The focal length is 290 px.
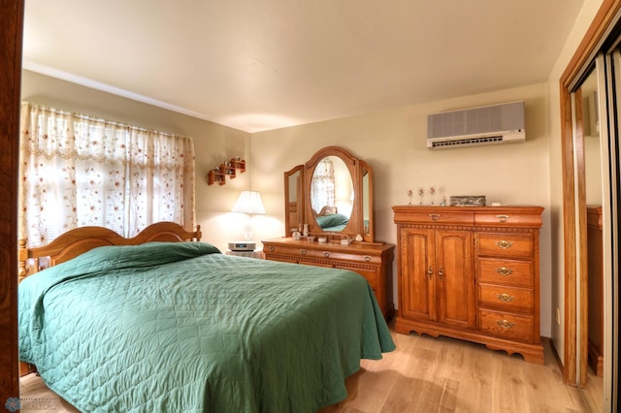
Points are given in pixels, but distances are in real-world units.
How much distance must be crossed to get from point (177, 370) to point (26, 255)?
1.93 m

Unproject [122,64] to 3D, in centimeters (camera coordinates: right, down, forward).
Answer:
(-148, -112, 230)

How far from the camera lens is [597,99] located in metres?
1.59

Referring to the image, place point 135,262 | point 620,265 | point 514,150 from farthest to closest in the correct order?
point 514,150, point 135,262, point 620,265

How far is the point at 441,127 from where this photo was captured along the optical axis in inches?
119

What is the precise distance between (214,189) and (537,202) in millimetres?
3628

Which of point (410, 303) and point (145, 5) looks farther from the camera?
point (410, 303)

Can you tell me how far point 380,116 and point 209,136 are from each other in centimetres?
222

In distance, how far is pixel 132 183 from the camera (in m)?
3.01

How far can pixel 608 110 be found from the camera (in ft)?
4.90

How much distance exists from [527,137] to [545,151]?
0.21m

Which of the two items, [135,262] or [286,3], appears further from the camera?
[135,262]

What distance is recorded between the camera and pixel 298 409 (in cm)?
135

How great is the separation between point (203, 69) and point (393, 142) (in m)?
2.18

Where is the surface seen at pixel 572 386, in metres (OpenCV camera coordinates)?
(1.86, 1.28, 2.08)

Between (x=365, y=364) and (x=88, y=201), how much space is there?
285cm

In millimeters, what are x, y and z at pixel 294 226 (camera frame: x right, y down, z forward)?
(-222, 276, 4070)

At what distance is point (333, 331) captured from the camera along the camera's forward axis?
1727 millimetres

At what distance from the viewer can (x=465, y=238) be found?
2.68 metres

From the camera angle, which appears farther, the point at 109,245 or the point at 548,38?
the point at 109,245

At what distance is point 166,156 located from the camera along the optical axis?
3301 mm

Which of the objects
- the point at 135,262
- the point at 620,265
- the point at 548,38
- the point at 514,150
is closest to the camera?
the point at 620,265

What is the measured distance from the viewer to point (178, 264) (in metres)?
2.63
